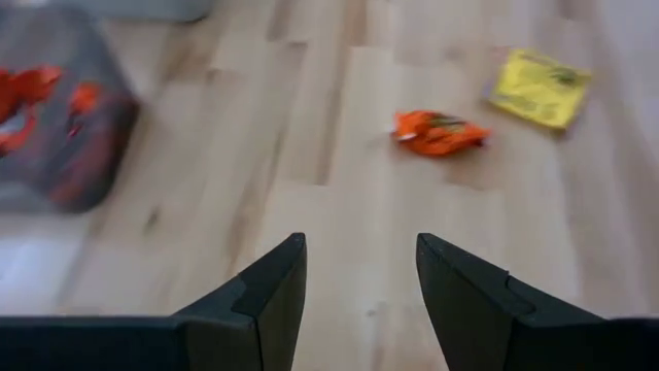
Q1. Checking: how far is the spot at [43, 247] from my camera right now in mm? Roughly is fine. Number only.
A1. 244

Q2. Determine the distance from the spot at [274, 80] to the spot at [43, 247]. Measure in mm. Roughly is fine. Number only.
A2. 224

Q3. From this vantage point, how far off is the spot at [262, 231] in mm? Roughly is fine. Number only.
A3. 245

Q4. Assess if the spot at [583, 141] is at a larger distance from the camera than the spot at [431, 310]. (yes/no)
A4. Yes.

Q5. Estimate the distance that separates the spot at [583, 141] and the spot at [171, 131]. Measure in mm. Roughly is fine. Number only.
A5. 344

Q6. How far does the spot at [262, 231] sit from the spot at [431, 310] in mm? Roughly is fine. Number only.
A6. 171

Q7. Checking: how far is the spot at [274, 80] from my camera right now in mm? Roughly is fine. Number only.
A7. 309

